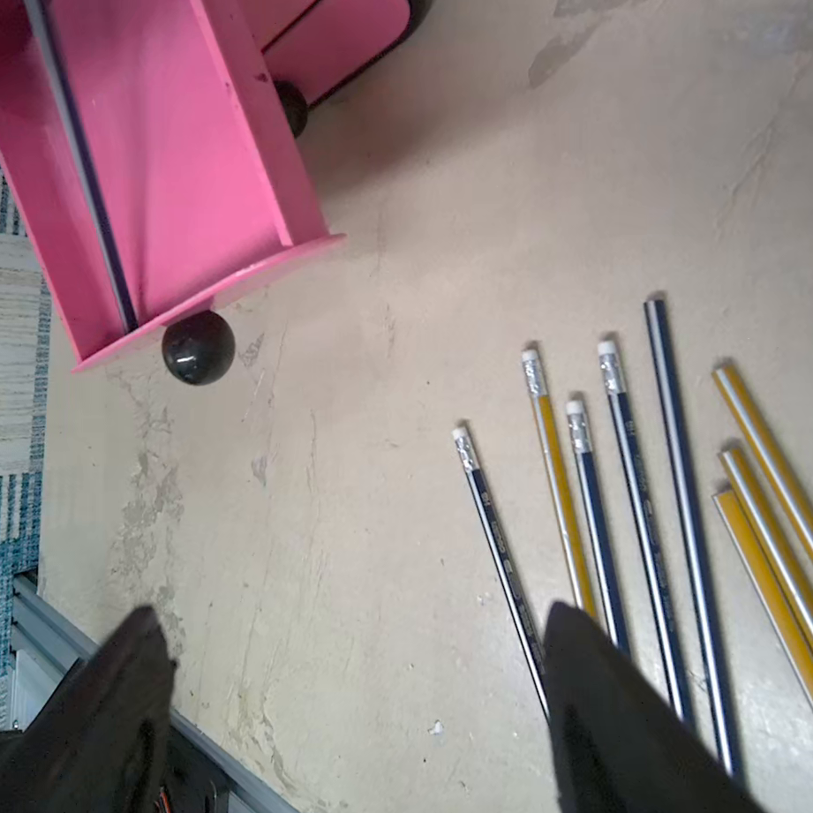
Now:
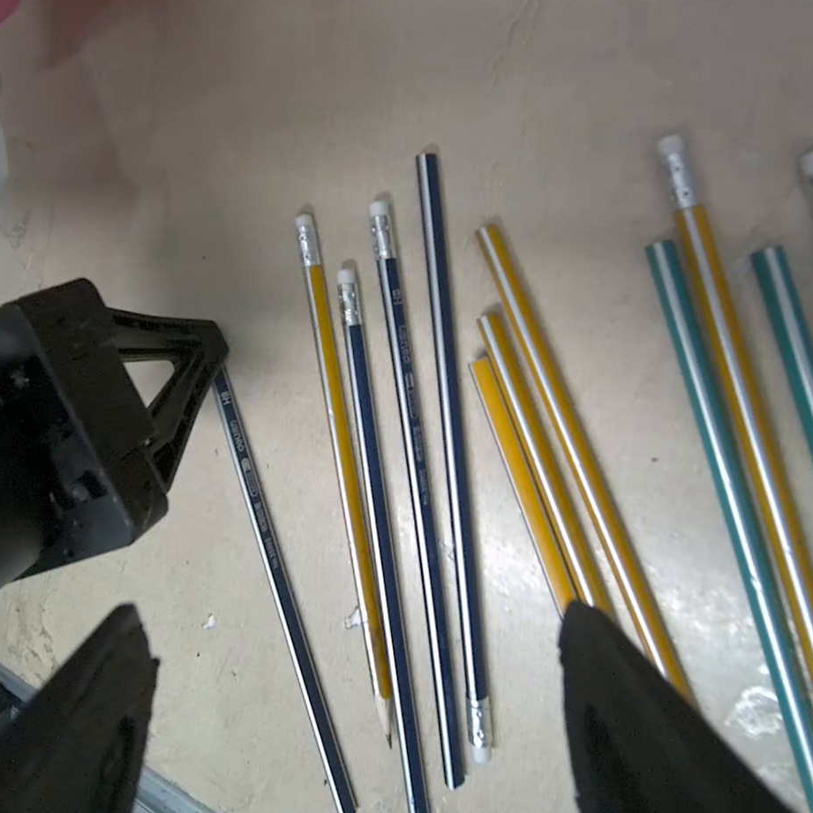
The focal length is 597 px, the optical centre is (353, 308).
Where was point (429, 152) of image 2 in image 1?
[656, 297]
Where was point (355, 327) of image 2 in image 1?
[586, 453]
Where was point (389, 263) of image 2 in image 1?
[620, 396]
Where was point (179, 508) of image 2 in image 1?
[405, 614]
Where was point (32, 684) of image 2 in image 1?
[251, 770]
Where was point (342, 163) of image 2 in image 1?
[565, 305]
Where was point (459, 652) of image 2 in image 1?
hidden
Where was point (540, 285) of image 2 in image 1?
[784, 423]
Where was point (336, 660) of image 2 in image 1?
hidden
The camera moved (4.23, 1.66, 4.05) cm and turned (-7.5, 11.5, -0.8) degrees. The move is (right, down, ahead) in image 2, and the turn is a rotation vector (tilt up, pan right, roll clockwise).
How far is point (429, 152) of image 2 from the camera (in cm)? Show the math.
In image 1: (656, 297)
Lens distortion: small, but non-square pixels can throw off triangulation
Depth: about 20.5 cm
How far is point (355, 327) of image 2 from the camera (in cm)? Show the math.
In image 1: (586, 453)
Lens distortion: small, but non-square pixels can throw off triangulation
Depth: about 22.0 cm
